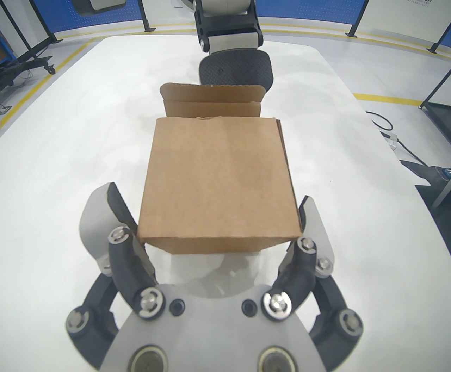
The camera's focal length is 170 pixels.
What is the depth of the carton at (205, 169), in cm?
10.1
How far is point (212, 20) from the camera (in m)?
0.120
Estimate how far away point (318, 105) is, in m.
0.285
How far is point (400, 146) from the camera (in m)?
1.031
